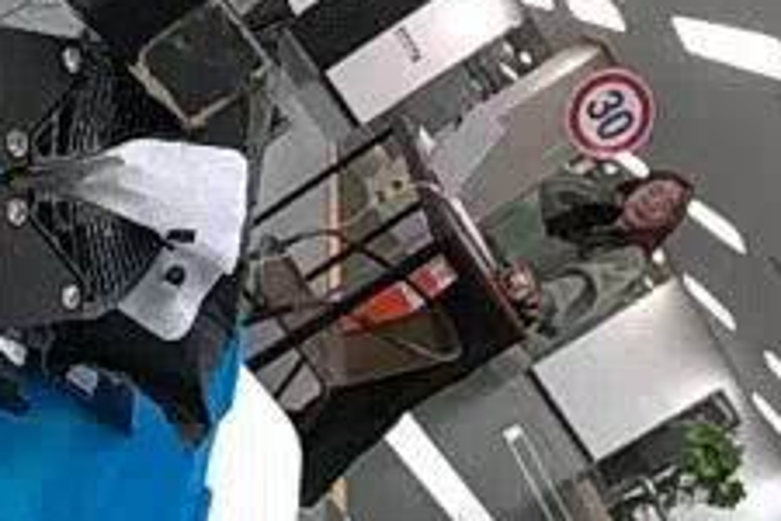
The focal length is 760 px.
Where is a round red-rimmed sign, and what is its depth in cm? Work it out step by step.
Location: (612, 105)
Edge pixels: (570, 114), (654, 114)
Apparent size = 654 − 570 = 84 px
Actual size ≈ 42.5 cm
Distance from the camera = focal length × actual size ÷ apparent size = 760 × 42.5 ÷ 84 = 384.5 cm
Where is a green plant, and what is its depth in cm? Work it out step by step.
Location: (702, 481)
Edge pixels: (702, 500), (707, 420)
Apparent size = √((707 − 702)² + (500 − 420)²) = 80 px
Actual size ≈ 73.4 cm
Distance from the camera = focal length × actual size ÷ apparent size = 760 × 73.4 ÷ 80 = 697.3 cm
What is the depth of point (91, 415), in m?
0.518
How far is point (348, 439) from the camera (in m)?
2.161
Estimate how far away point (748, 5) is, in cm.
375.0
